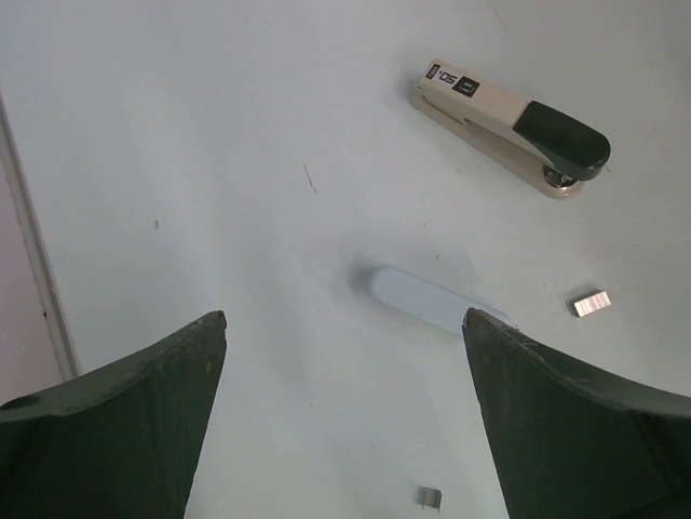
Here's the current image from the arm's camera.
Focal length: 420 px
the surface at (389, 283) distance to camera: 0.300 m
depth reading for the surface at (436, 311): 0.290 m
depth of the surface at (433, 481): 0.330 m
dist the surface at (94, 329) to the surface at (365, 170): 0.266 m
